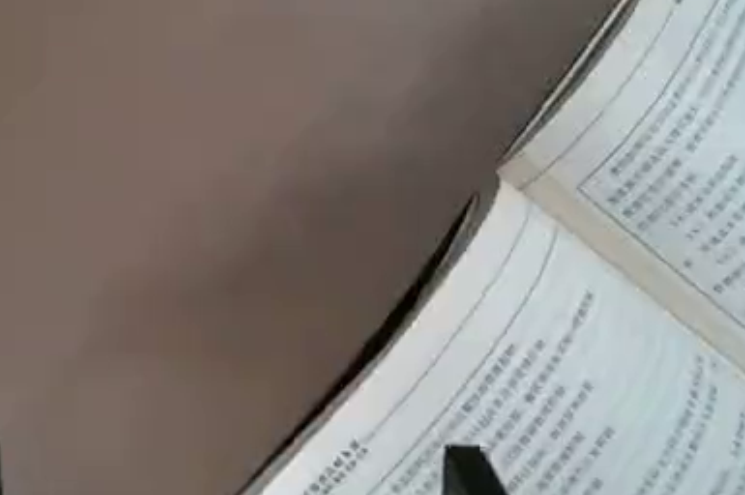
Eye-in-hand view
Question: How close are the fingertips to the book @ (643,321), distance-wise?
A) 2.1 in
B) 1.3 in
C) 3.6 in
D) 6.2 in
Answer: D

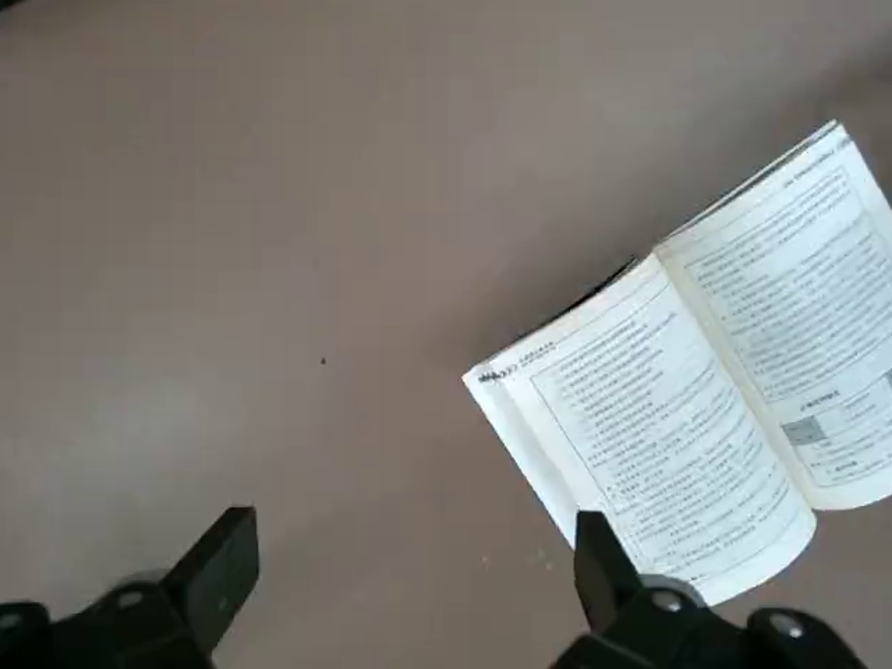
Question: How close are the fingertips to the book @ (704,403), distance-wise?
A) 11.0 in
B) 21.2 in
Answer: A

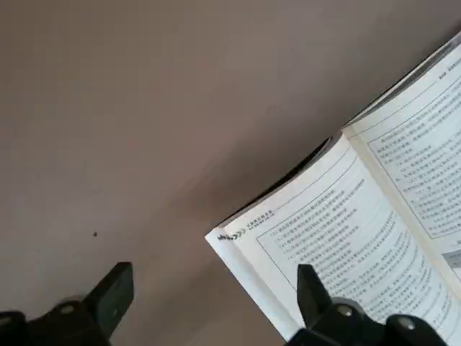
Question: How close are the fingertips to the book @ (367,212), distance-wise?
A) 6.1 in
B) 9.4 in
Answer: A

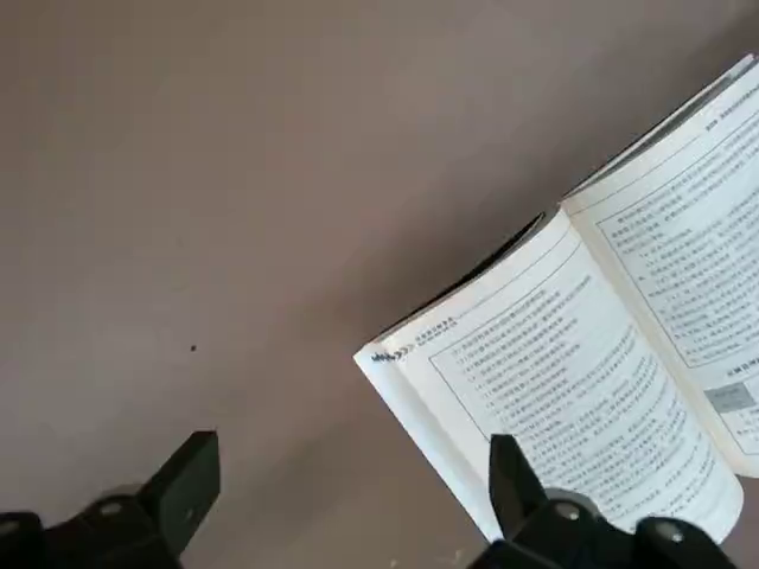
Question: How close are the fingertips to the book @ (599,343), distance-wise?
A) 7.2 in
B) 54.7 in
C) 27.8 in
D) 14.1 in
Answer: A

